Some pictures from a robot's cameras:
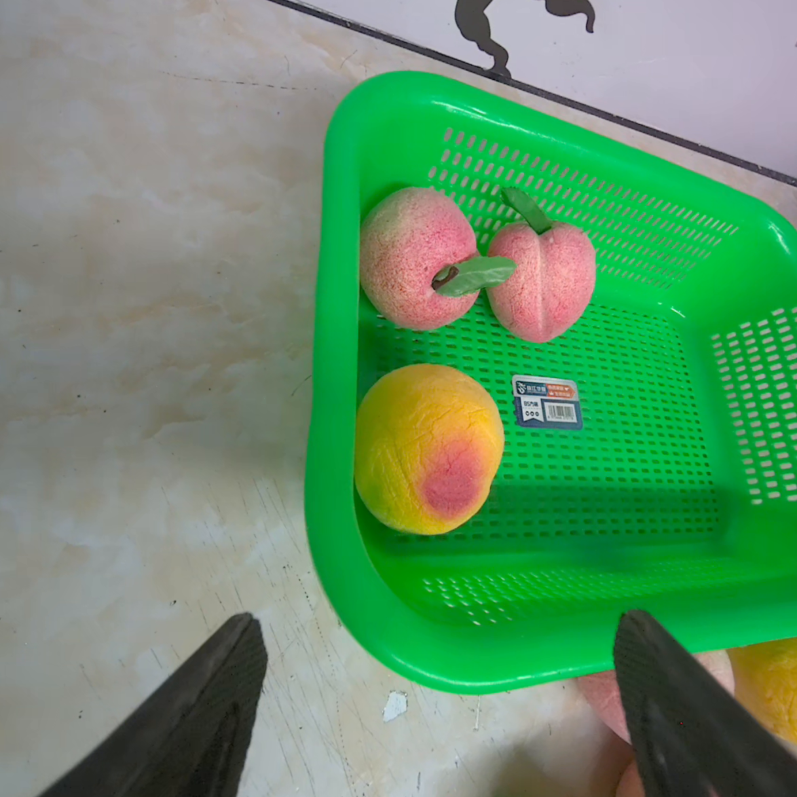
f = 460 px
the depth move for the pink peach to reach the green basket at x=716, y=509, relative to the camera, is farther
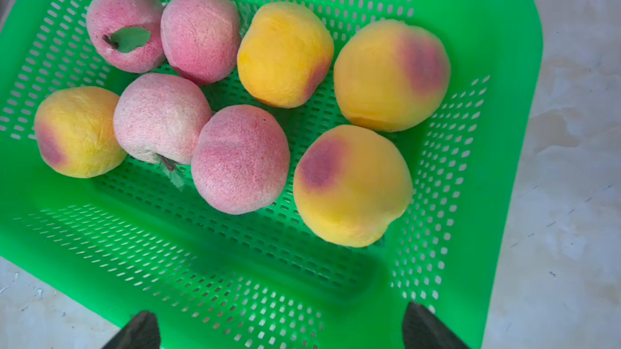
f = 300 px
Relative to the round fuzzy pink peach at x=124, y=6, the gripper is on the right.
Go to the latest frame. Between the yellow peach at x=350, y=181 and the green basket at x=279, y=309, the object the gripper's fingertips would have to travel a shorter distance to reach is the yellow peach.
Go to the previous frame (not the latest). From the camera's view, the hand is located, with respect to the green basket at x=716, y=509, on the left.
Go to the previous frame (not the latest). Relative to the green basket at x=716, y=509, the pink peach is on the left in the image.
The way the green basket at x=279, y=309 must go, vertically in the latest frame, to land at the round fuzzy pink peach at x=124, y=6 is up.
